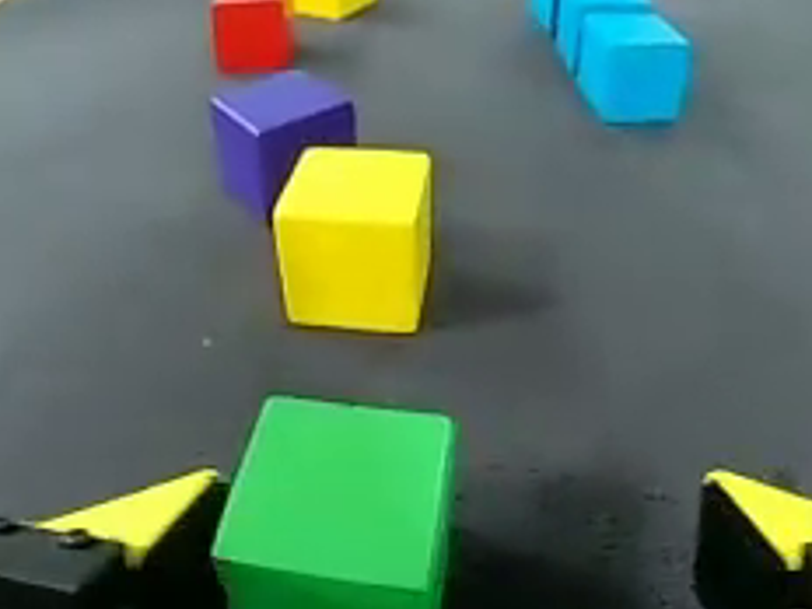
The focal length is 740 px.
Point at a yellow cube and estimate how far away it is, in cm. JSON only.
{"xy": [355, 204], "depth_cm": 15.1}
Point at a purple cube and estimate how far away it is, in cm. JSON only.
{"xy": [278, 117], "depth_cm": 18.4}
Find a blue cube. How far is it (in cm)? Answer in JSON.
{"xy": [635, 57], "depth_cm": 24.0}
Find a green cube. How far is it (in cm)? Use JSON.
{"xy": [334, 526], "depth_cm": 8.9}
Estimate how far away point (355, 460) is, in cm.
9.8
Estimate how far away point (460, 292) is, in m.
0.18
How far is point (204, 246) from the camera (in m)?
0.19
